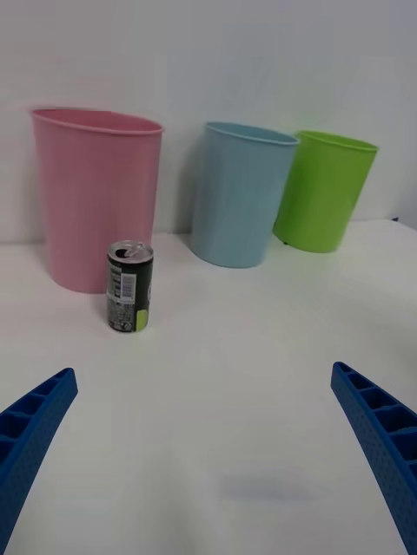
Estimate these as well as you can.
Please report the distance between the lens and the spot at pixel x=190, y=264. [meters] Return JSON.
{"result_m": 0.61}
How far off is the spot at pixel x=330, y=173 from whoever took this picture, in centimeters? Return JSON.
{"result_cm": 65}
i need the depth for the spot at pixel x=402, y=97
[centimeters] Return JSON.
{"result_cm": 80}
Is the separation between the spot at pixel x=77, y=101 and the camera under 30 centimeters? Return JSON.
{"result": false}
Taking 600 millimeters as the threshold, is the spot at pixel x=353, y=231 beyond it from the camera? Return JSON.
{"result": true}
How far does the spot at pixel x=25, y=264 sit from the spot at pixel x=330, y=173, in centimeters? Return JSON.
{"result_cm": 56}
